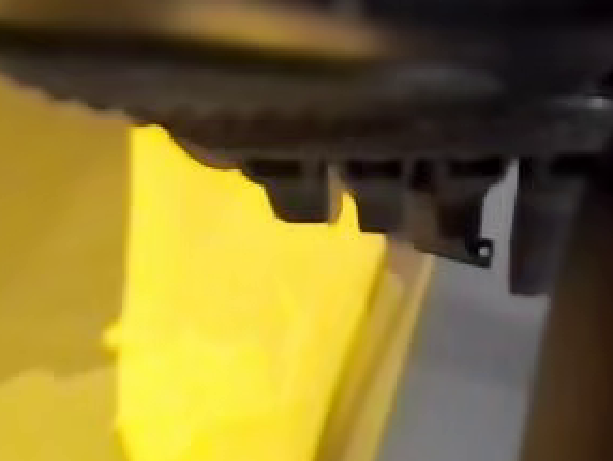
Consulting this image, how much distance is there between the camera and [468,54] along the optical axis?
0.05 meters

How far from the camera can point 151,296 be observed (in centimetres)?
13.1

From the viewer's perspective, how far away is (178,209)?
0.13m

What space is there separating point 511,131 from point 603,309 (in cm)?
2.1

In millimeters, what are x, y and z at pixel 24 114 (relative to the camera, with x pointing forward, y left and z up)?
(93, 36, 15)

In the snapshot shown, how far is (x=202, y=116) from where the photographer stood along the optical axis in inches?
2.57

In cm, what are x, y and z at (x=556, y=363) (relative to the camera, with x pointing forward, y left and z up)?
(6.3, -2.6, -1.4)

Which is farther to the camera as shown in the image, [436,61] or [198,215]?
[198,215]

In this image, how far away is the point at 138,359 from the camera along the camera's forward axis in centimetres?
13.3

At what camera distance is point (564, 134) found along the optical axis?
0.06m

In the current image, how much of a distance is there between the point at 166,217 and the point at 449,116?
0.08 m

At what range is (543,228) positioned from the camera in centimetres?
9.9

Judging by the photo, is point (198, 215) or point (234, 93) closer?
point (234, 93)

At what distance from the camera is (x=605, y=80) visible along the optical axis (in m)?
0.05

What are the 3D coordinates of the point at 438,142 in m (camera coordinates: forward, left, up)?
(0.068, -0.014, 0.009)

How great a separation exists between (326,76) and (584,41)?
0.83 inches

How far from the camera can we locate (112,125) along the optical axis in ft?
0.36

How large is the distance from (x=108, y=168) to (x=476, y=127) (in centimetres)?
6.7

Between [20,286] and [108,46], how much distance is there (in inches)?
2.14

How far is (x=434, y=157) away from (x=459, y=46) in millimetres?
29
